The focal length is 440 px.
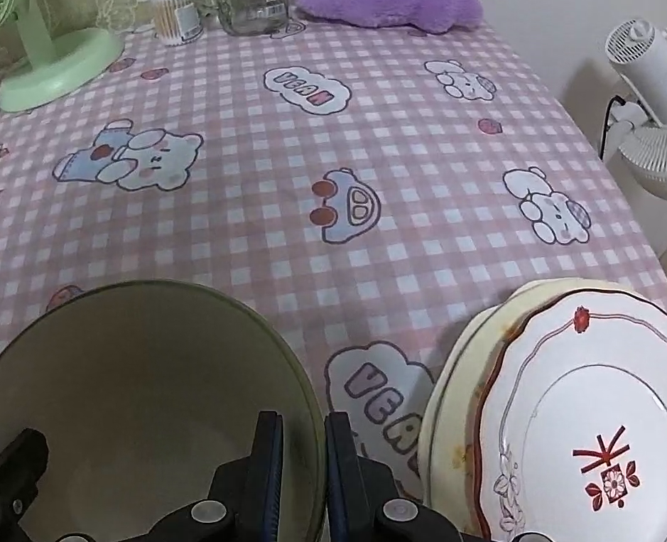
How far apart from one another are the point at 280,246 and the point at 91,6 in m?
0.489

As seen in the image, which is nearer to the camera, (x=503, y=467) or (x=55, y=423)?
(x=55, y=423)

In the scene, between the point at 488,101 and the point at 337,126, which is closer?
the point at 337,126

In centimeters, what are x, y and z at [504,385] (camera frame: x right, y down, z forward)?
(7.3, 4.6, 17.0)

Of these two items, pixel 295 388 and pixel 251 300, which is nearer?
pixel 295 388

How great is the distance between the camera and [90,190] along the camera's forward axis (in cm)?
30.1

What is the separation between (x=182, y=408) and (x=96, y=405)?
0.035m

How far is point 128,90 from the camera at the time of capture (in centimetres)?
38.2

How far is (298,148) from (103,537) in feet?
0.935

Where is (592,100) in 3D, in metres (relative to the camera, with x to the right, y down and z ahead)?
(0.488, -0.330, 0.675)

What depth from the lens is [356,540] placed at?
6.8 cm

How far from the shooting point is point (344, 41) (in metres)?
0.436

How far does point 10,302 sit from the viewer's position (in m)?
0.242

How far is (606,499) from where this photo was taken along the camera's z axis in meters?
0.162

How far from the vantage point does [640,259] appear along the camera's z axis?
11.11 inches

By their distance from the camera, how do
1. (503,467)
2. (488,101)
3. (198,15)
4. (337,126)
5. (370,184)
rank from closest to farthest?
(503,467) → (370,184) → (337,126) → (488,101) → (198,15)

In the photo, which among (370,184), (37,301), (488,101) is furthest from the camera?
(488,101)

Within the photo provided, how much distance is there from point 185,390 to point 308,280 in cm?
12.5

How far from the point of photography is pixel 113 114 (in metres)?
0.360

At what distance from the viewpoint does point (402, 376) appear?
22.5cm

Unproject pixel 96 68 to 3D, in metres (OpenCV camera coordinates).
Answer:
(-0.261, -0.239, 0.407)

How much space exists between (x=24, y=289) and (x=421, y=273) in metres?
0.266

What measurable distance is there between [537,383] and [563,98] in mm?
704
